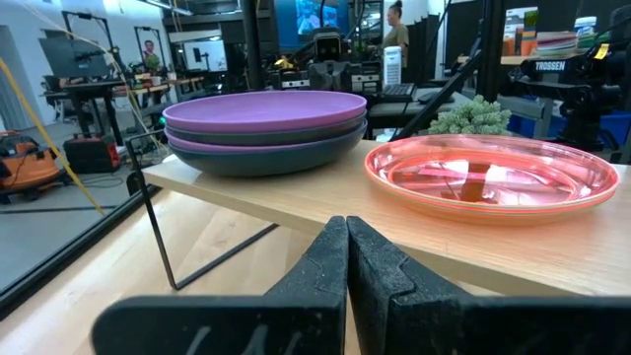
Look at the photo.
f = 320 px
From where the picture was taken, pixel <40, 159> is about 10.7 feet away.
distance from pixel <322, 179> to pixel <40, 159> is roughly 13.6 feet
The z-distance from the camera to pixel <41, 106> is 13.5 feet.
Between pixel <20, 206> and pixel <364, 77>, the one closer to the camera is pixel <364, 77>.
From the viewpoint of this photo, pixel <242, 288> is 1.2 feet away.
Between pixel <228, 68> and pixel <41, 106>, the distance is 8.3 feet.
The scene depth at pixel <322, 179> is 0.9 feet.
